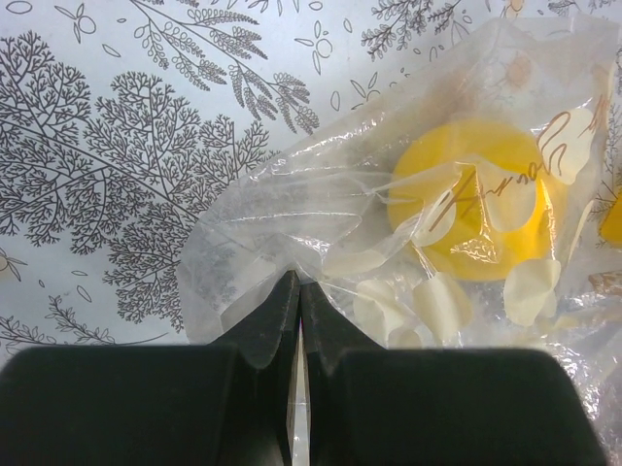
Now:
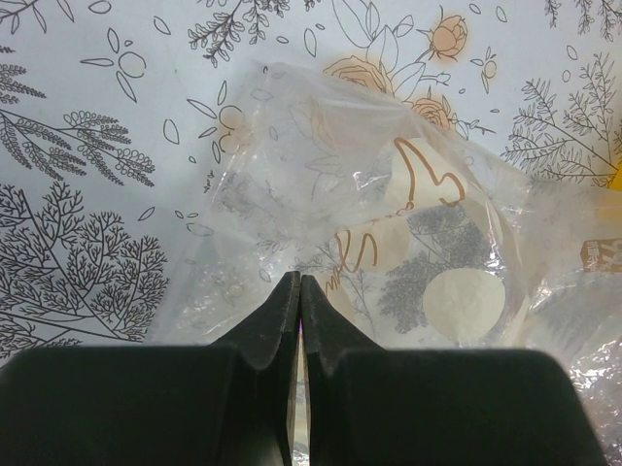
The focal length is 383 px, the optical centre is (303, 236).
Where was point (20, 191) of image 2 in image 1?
[232, 123]
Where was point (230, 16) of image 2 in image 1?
[389, 28]
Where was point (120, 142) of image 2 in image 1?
[302, 101]
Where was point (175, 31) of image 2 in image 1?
[354, 31]
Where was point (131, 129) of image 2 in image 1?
[312, 93]
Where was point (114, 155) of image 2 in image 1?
[296, 110]
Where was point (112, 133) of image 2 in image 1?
[299, 93]
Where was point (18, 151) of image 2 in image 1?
[240, 93]
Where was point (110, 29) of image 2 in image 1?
[317, 21]
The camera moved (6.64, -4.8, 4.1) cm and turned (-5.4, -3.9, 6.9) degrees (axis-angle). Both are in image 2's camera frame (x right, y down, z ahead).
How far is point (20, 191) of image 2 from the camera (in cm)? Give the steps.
Same point in image 1: (232, 123)
Lens distortion: small
Corrected for the turn = (232, 123) rotated by (5.4, 3.9, -6.9) degrees = (241, 92)
Parallax in x = 241 − 20 = 221 px
Pixels from centre = 241 − 303 = -62 px
Depth = (focal length × move right − pixels from centre × move ahead) ÷ parallax = (383 × 6.64 − (-62) × 4.1) ÷ 221 = (2543.12 − (-254.2)) ÷ 221 = 2797.32 ÷ 221 = 12.7 cm
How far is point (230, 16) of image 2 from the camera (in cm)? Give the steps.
Same point in image 1: (389, 28)
Lens distortion: small
Corrected for the turn = (389, 28) rotated by (5.4, 3.9, -6.9) degrees = (393, -37)
Parallax in x = 393 − 230 = 163 px
Pixels from centre = 393 − 303 = 90 px
Depth = (focal length × move right − pixels from centre × move ahead) ÷ parallax = (383 × 6.64 − 90 × 4.1) ÷ 163 = (2543.12 − 369) ÷ 163 = 2174.12 ÷ 163 = 13.3 cm
